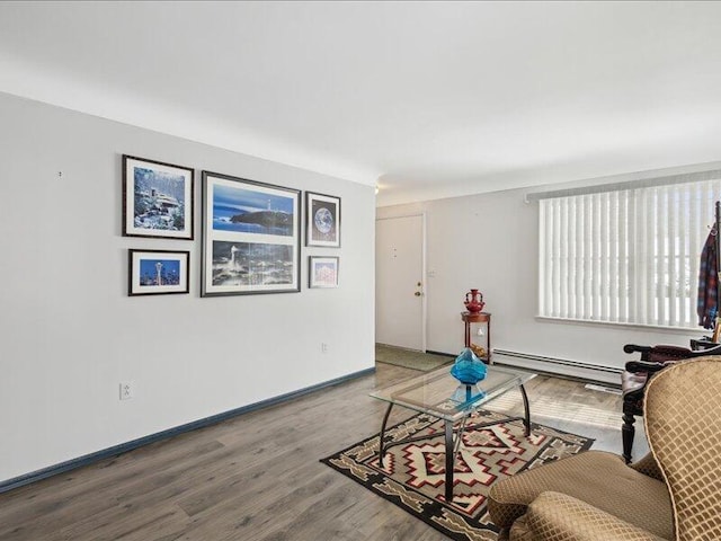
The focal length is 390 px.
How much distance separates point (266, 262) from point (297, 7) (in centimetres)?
220

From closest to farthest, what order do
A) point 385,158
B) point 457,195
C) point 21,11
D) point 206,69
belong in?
point 21,11 < point 206,69 < point 385,158 < point 457,195

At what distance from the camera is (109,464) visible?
2.44m

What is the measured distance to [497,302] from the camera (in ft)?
16.1

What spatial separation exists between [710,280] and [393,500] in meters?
3.27

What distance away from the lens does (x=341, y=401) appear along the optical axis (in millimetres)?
3600

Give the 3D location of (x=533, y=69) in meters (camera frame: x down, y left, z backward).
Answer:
(-1.11, -0.96, -2.15)

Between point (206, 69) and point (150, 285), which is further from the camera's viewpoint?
point (150, 285)

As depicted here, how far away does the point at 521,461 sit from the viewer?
2.46m

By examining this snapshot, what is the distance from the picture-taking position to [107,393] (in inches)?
100

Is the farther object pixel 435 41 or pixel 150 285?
pixel 150 285

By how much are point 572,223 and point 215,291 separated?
148 inches

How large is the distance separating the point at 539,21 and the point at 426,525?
2.38 m

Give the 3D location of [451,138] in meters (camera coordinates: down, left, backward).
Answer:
(-1.12, -0.77, -3.31)

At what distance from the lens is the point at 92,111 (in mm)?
2463

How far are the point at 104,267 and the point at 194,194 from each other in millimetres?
824

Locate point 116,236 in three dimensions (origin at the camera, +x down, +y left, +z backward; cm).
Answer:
(-23, 161, -257)

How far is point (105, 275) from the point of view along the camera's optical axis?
253 centimetres

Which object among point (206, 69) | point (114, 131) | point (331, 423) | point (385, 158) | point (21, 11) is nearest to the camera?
point (21, 11)

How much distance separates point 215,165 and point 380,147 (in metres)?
1.43

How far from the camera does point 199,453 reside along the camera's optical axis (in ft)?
8.50

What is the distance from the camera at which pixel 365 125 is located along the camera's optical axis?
3014 mm

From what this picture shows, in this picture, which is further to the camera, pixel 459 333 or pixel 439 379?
pixel 459 333
